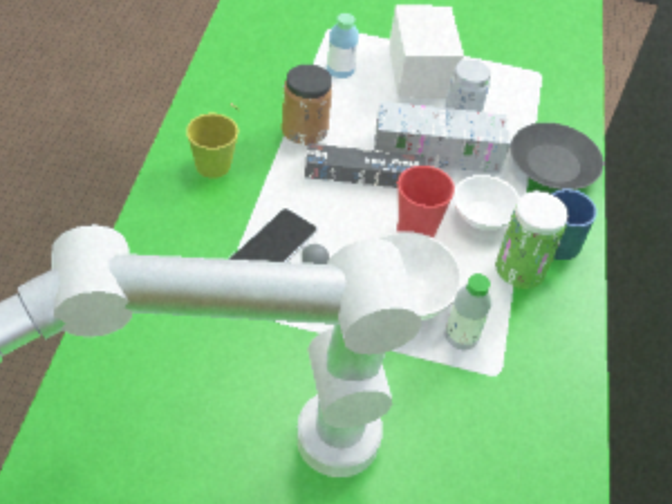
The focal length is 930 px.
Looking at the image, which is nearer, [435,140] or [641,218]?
[435,140]

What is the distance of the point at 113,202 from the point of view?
7.552ft

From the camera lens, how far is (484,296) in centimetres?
124.0

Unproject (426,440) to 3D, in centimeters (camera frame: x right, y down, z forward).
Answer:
(11.8, 24.4, 122.4)

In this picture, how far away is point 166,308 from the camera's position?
98.2 cm

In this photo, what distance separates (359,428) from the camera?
114.4 centimetres

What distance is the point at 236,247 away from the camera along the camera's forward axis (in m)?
1.40

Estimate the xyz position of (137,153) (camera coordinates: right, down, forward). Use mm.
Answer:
(-515, -258, 2414)

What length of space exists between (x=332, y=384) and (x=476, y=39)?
0.95m

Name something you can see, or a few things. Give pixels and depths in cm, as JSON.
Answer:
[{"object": "bottle", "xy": [343, 48], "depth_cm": 160.6}, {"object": "bowl", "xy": [484, 202], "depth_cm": 149.1}, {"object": "plate", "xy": [556, 155], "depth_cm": 157.4}, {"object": "jar", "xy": [469, 86], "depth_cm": 151.0}]

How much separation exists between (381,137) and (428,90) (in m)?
0.19

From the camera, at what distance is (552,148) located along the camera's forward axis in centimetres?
158.4

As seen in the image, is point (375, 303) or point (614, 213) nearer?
point (375, 303)

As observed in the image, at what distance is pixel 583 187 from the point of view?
4.931ft

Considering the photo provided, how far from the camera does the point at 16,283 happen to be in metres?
2.13

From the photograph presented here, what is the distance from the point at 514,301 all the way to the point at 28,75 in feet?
5.67

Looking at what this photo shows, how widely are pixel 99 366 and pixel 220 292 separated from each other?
1.196 feet
